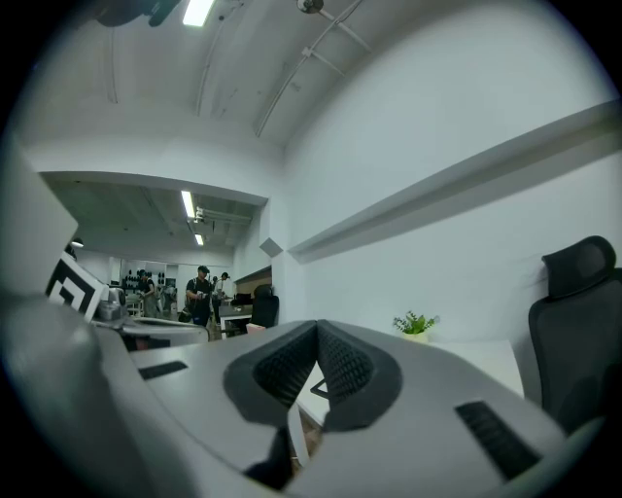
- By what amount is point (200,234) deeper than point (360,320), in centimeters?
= 409.8
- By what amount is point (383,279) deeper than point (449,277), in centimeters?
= 28.9
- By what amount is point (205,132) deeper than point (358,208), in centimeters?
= 60.1
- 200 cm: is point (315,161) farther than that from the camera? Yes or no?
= No
